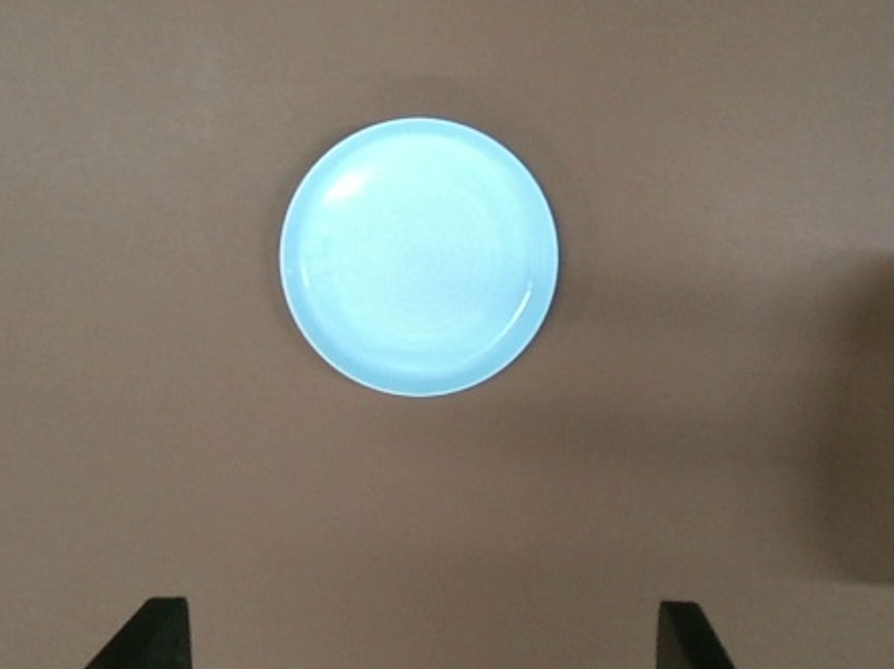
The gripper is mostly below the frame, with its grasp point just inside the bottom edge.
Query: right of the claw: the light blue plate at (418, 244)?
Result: No
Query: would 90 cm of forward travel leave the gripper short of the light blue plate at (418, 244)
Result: No
